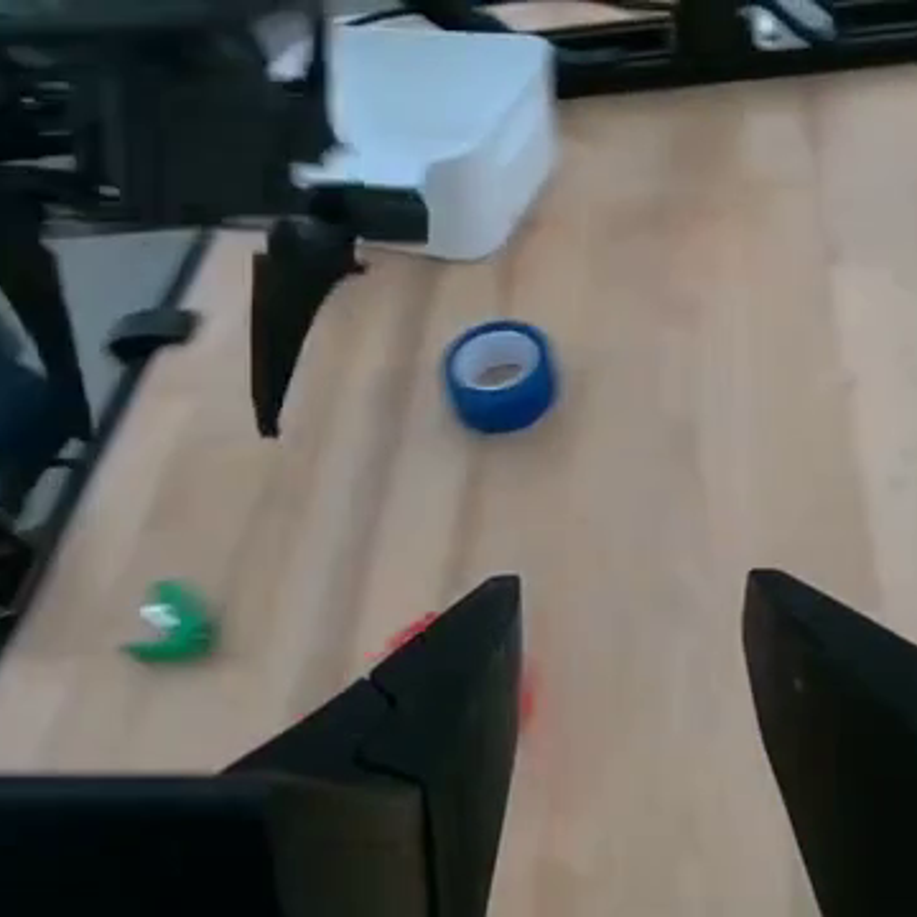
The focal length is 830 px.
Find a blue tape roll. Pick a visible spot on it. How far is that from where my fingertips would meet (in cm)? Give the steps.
Where the fingertips would meet: at (630, 605), depth ~ 10.9 cm
Blue tape roll: at (500, 357), depth ~ 45.3 cm
Forward = object depth - fingertip depth = 45.3 - 10.9 = 34.4 cm
Right of the fingertips ~ -3.8 cm
Down from the fingertips ~ -7.7 cm
Distance = sqrt(forward**2 + right**2 + down**2) = sqrt(34.4**2 + (-3.8)**2 + (-7.7)**2) = 35.5 cm
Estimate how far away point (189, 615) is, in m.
0.387
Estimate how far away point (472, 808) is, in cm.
7.3
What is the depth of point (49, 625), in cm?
41.5
